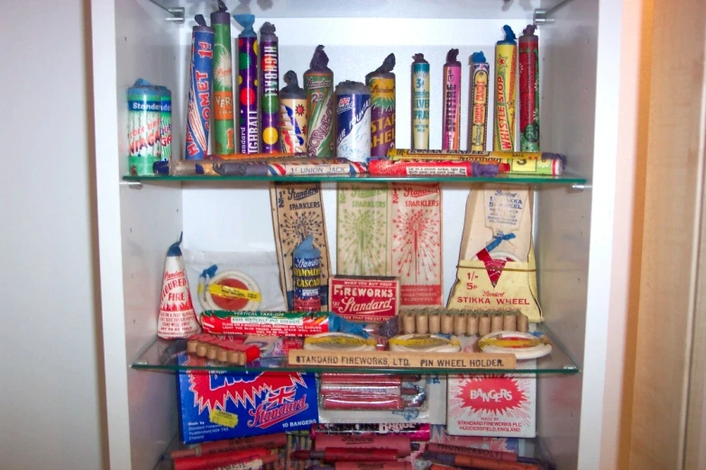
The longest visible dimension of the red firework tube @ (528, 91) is twelve centimetres.
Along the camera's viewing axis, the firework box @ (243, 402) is ninety-eight centimetres out.
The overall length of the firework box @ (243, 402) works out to thirteen centimetres.
